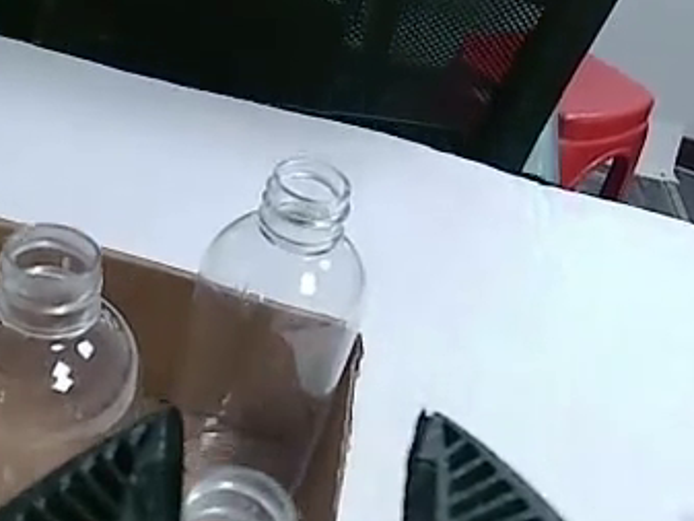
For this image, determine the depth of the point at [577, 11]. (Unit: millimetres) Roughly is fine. 631
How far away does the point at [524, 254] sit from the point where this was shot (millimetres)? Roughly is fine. 434
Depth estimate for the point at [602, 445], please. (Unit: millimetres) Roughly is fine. 344
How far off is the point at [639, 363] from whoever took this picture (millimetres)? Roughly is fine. 390
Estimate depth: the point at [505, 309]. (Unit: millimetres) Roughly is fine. 395
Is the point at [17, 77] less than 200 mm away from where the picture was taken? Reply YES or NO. NO
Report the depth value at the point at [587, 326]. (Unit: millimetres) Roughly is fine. 401
